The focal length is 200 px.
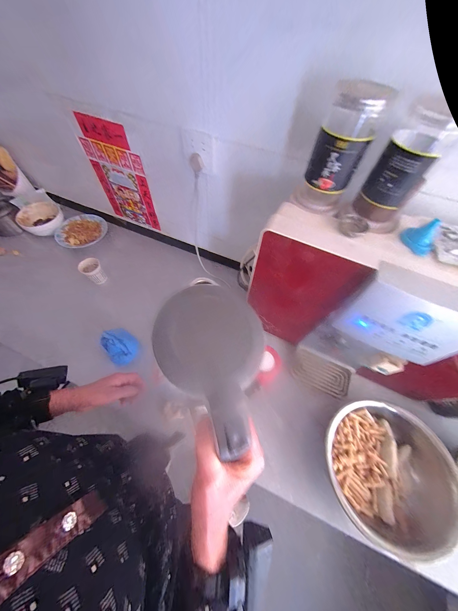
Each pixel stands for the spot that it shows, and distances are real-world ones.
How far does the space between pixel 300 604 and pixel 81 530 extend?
6.386 ft

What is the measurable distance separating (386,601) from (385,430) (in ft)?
4.350

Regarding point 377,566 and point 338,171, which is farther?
point 377,566

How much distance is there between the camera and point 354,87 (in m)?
0.280

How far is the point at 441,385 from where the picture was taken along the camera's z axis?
1.703 ft

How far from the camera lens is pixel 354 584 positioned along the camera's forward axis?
108.9 centimetres

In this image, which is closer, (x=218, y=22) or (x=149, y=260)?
(x=218, y=22)

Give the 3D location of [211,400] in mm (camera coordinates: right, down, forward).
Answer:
(-17, 91, 194)

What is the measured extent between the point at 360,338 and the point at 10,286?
1270 millimetres

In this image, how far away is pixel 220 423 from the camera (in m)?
0.190

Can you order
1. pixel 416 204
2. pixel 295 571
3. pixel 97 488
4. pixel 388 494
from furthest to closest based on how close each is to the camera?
pixel 295 571 > pixel 388 494 > pixel 416 204 > pixel 97 488

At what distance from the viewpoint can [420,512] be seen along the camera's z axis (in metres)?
0.440

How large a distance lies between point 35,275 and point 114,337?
59.0 cm

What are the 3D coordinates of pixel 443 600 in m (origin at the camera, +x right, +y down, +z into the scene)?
(0.959, 1.316, 0.897)

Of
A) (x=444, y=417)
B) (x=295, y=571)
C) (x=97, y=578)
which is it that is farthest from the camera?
(x=295, y=571)

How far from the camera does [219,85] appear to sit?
0.451m

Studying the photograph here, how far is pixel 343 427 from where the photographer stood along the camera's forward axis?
0.510 metres

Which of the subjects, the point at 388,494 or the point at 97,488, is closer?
the point at 97,488

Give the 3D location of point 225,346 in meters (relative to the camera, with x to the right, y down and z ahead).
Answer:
(-0.004, 0.047, 0.230)

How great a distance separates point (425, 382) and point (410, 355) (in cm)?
28.1

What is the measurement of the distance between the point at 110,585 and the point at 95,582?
0.049 ft

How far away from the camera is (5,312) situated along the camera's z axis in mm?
817

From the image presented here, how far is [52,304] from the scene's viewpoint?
83.5 centimetres
